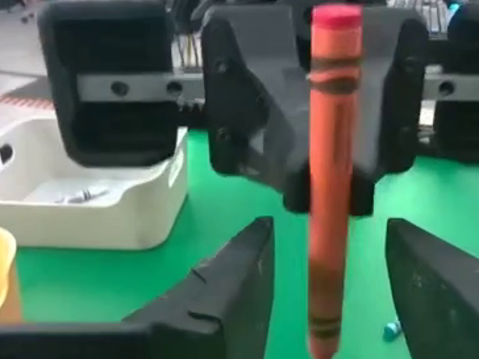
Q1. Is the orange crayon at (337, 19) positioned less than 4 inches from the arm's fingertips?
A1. Yep.

